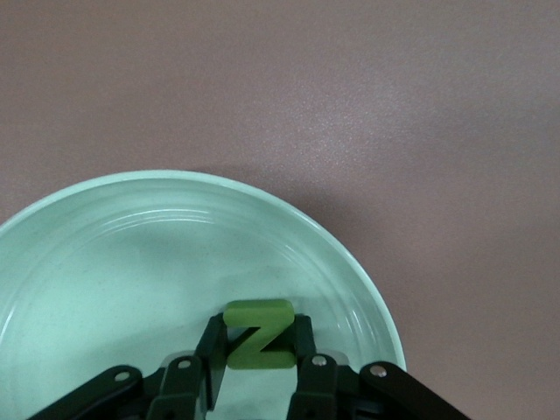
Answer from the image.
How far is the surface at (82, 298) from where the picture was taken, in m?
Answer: That's 0.15 m.
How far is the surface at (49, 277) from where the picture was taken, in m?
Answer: That's 0.15 m.
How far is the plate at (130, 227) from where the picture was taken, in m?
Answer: That's 0.15 m.
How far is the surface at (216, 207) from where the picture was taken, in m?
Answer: That's 0.15 m.
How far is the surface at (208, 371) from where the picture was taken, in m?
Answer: That's 0.12 m.
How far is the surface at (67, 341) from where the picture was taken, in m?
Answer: That's 0.16 m.
